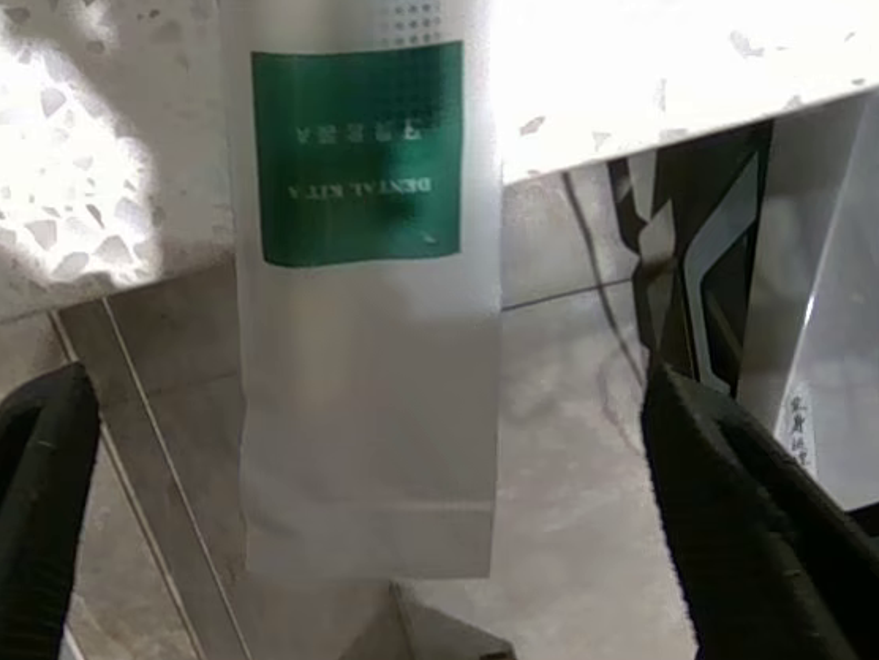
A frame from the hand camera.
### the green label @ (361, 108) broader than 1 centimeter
yes

